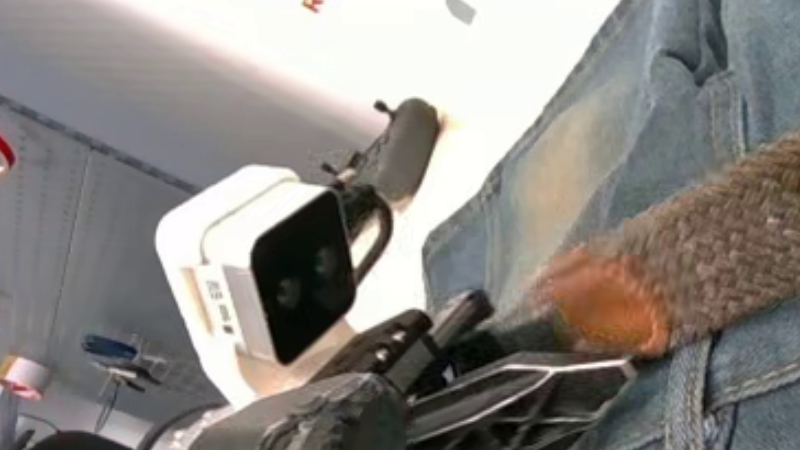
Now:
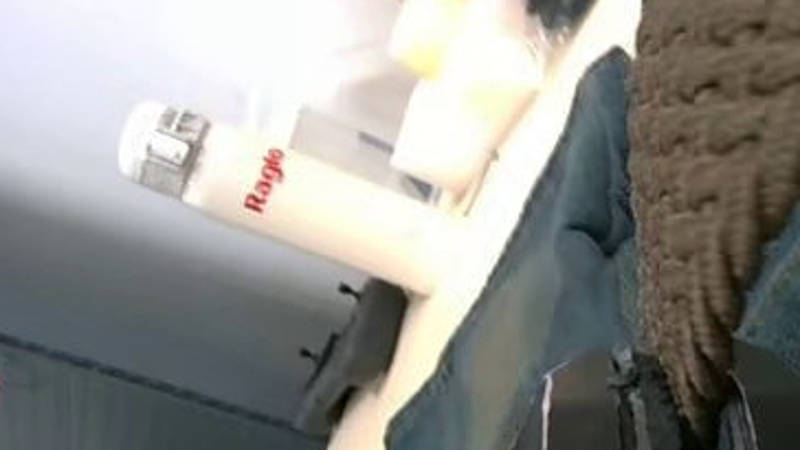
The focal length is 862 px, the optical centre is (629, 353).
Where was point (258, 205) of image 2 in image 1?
[315, 5]
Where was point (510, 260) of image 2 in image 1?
[581, 90]
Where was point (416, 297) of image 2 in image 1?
[450, 124]
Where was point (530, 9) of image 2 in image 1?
out of view
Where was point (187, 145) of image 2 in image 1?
out of view
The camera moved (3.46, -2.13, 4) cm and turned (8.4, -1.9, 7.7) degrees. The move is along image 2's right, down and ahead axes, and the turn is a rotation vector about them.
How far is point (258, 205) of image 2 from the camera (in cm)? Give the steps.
Same point in image 1: (315, 5)
Lens distortion: small
Corrected for the turn = (315, 5) rotated by (-8.4, 1.9, -7.7) degrees = (326, 188)
Parallax in x = 326 - 258 = 68 px
Pixels from centre = 326 - 629 = -303 px
Depth = (focal length * move right - pixels from centre * move ahead) / parallax = (862 * 3.46 - (-303) * 4) / 68 = (2982.52 - (-1212)) / 68 = 4194.52 / 68 = 61.7 cm
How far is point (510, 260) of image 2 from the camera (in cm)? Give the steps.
Same point in image 1: (581, 90)
Lens distortion: small
Corrected for the turn = (581, 90) rotated by (-8.4, 1.9, -7.7) degrees = (585, 230)
Parallax in x = 585 - 510 = 75 px
Pixels from centre = 585 - 629 = -44 px
Depth = (focal length * move right - pixels from centre * move ahead) / parallax = (862 * 3.46 - (-44) * 4) / 75 = (2982.52 - (-176)) / 75 = 3158.52 / 75 = 42.1 cm
